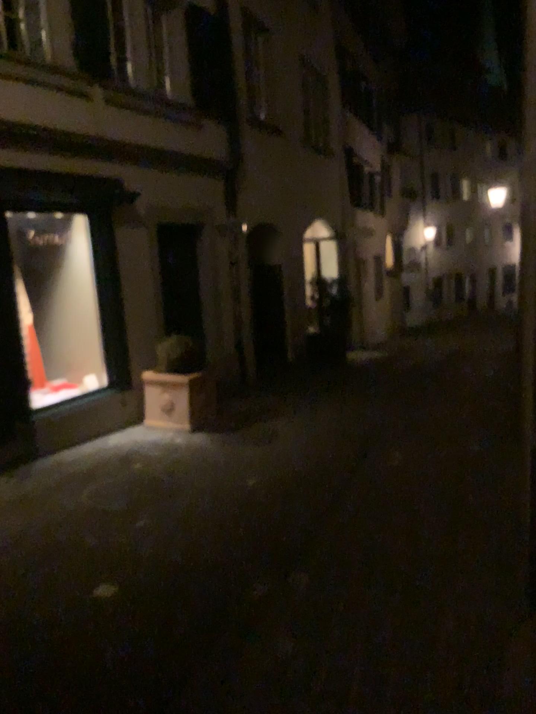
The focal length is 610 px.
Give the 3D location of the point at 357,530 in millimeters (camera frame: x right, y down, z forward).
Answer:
(509, 1018, 3420)

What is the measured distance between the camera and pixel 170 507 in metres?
3.85

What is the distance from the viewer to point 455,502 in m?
3.70

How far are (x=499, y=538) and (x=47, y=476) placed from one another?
3141 millimetres

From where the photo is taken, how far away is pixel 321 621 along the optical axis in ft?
8.38

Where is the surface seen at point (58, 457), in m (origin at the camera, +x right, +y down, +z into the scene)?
(-1.70, 0.89, 4.98)

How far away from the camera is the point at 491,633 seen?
2.37m

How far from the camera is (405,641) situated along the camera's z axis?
7.75ft

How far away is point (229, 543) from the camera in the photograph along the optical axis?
10.9 ft

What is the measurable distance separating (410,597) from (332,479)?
1.63 meters

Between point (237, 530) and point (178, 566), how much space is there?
0.50 m

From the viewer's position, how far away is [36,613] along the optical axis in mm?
2697

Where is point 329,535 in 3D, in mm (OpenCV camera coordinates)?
(348, 1037, 3381)

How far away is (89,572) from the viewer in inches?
120

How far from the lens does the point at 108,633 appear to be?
2549 mm
